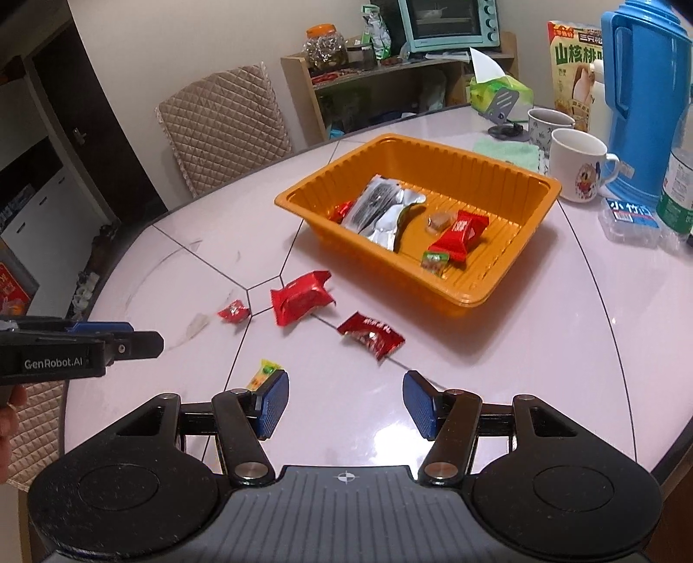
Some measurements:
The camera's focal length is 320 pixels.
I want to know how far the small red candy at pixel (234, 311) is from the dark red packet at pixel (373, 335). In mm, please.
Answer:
155 millimeters
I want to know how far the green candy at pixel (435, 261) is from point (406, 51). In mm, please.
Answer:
1089 millimeters
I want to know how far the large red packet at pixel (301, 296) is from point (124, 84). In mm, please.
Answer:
1368 millimeters
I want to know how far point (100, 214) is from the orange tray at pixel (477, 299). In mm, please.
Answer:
3396 millimeters
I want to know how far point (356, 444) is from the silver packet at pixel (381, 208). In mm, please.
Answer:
265 millimeters
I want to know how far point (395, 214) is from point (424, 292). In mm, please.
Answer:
119 millimeters
